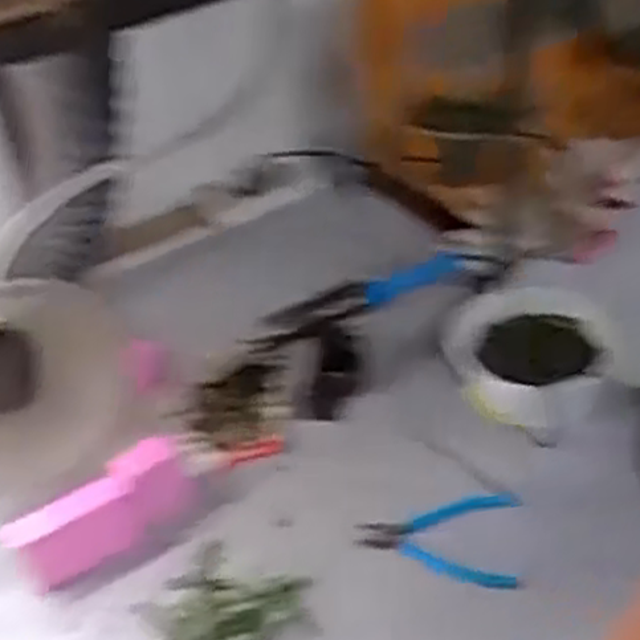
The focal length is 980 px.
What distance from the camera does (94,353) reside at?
1.091 meters

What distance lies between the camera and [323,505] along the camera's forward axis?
3.246ft

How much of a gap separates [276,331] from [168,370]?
0.132 m

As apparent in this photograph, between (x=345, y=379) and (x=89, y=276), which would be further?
(x=89, y=276)

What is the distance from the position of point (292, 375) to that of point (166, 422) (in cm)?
14.8

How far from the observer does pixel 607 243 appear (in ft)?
4.134

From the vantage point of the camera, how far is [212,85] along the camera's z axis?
3.777ft

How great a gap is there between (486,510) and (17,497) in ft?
1.560

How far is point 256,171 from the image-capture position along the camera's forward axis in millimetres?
1442

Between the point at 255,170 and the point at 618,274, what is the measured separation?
54.2cm

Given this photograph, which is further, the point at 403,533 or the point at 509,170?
the point at 509,170

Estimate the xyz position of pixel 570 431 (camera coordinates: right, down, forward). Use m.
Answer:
(0.263, 0.117, 1.030)

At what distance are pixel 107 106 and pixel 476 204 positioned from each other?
51.6 cm

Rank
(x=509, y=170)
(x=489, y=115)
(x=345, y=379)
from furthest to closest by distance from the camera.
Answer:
(x=489, y=115) → (x=509, y=170) → (x=345, y=379)

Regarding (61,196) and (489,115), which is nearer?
(61,196)

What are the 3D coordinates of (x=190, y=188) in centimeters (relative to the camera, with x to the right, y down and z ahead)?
(-18.8, -19.1, 143.0)

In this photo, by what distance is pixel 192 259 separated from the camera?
1.391 m

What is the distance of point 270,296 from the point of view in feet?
4.800

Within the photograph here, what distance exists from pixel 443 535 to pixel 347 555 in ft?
0.297

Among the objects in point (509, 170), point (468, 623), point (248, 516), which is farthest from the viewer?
point (509, 170)

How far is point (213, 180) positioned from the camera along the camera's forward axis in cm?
144.3

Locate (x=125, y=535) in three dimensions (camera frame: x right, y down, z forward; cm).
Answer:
(-18.7, 20.7, 95.3)

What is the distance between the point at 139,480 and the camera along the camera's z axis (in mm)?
953
